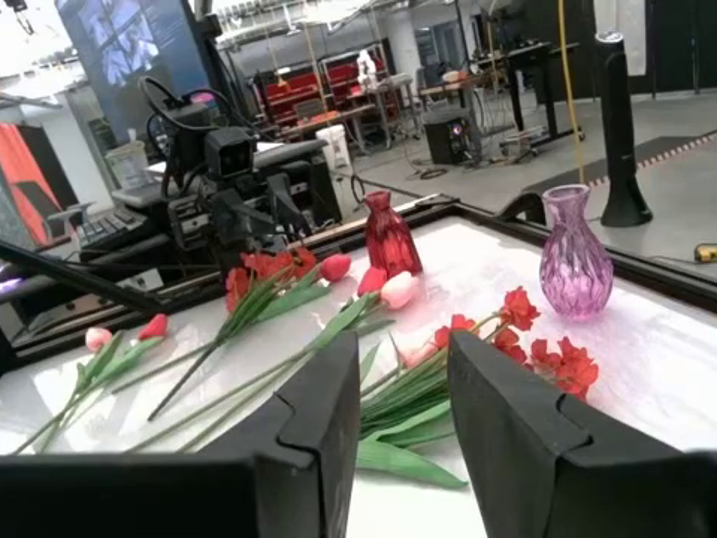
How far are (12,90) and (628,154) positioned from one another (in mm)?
4974

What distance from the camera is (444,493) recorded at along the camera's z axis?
0.905 feet

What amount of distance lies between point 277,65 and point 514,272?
186.91 inches

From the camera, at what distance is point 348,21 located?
485.7 cm

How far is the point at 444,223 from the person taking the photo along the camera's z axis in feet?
2.36

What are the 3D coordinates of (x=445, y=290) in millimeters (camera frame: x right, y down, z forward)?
(93, 23, 514)

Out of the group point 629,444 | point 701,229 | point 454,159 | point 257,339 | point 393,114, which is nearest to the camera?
point 629,444

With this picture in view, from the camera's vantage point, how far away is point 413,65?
16.708 feet

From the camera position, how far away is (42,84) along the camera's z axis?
4372mm

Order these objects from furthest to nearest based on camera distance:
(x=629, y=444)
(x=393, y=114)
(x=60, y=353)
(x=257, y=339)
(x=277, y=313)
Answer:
(x=393, y=114), (x=60, y=353), (x=277, y=313), (x=257, y=339), (x=629, y=444)

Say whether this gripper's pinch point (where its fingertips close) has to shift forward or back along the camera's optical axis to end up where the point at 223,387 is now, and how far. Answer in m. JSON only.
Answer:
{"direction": "forward", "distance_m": 0.341}

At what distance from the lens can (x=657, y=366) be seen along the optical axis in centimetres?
32.4

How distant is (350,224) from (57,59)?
15.910ft

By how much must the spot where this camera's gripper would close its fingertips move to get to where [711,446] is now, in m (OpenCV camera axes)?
(0.180, 0.076, 0.149)

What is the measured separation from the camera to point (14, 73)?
13.929 ft

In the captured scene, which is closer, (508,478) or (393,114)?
(508,478)

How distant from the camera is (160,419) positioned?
428 mm

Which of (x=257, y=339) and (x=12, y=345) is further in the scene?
(x=12, y=345)

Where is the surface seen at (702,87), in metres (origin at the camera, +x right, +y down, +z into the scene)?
(3.259, -1.719, 4.534)

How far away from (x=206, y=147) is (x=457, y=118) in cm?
442.3

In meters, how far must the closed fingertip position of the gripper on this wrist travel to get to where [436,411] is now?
0.23

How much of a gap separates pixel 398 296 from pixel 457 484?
10.06 inches

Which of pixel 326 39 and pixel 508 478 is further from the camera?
pixel 326 39

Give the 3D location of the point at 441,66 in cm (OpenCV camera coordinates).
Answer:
(88.3, -215.5, 513.9)

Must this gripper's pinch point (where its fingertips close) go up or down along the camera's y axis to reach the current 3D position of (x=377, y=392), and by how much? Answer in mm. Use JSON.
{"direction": "down", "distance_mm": 77}

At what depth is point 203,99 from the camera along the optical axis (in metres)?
0.60

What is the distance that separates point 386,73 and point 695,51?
2907 mm
